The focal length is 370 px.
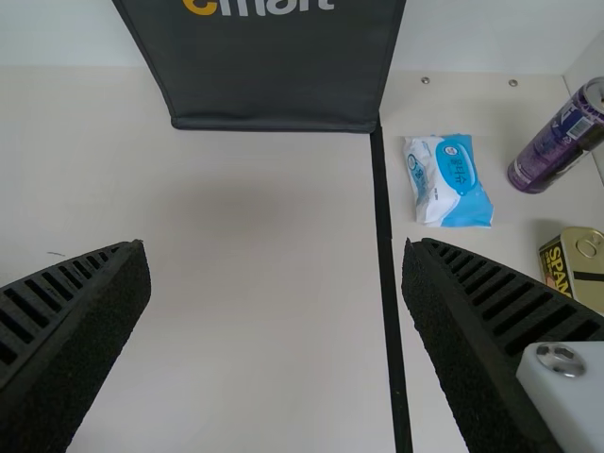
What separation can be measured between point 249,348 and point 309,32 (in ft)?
1.15

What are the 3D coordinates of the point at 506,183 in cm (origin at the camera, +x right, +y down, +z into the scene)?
(28.1, -5.9, 50.9)

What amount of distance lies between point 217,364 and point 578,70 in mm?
676

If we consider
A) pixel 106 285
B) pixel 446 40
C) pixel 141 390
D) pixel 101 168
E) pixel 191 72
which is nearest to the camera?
pixel 106 285

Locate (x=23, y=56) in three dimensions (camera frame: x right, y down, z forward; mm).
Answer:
(-435, -265, 571)

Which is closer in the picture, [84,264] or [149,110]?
[84,264]

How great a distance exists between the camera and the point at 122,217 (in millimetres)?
474

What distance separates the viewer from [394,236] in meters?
0.47

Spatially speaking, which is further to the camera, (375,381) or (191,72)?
(191,72)

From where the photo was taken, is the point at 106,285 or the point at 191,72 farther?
the point at 191,72

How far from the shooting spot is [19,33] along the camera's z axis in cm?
53.6

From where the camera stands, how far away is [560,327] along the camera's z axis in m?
0.07

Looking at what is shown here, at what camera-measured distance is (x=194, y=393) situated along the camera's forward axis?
1.280ft

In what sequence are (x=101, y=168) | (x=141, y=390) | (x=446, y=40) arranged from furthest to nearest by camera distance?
(x=446, y=40) > (x=101, y=168) > (x=141, y=390)

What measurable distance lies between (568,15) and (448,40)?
0.16 m

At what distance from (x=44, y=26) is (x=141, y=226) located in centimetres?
33.6

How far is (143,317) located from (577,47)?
718mm

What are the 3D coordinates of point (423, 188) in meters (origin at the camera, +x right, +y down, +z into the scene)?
(0.151, -0.048, 0.464)

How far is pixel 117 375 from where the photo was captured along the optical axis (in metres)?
0.40

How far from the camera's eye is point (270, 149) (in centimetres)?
52.3

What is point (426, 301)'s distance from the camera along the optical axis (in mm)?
96

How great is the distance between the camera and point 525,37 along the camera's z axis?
1.777 ft

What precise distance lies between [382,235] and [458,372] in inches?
15.77
